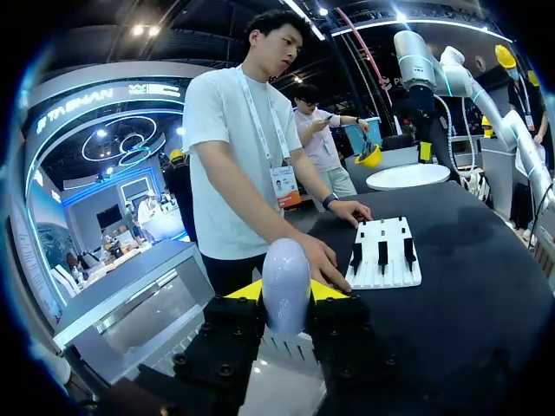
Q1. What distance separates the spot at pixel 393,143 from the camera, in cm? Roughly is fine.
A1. 127 cm

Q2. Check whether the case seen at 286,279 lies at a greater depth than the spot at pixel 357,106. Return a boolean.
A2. false

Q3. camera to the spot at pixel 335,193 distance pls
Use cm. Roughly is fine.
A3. 136 cm

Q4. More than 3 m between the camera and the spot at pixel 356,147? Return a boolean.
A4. false

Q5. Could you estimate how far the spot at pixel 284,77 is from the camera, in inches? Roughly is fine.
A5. 179 in

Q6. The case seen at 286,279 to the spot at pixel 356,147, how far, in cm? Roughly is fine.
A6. 171 cm

